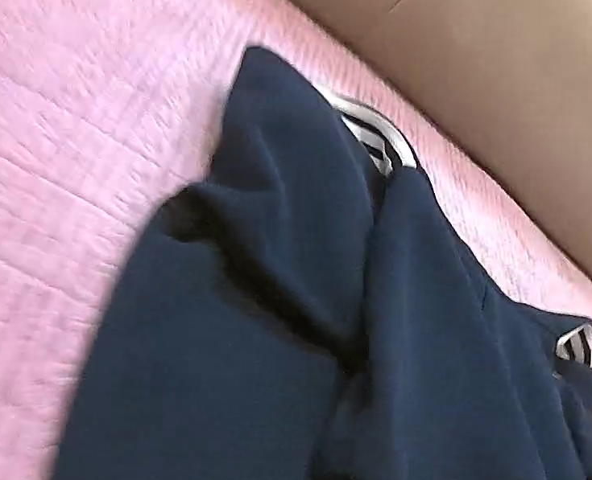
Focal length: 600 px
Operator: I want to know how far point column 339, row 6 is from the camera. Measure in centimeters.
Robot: 72.1cm
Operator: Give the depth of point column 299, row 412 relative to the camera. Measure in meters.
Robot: 0.313m
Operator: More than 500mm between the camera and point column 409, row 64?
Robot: yes
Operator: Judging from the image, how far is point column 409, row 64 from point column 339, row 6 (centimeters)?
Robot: 12.0cm
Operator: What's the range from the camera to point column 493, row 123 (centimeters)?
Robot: 80.3cm
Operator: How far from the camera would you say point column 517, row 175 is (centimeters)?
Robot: 84.7cm
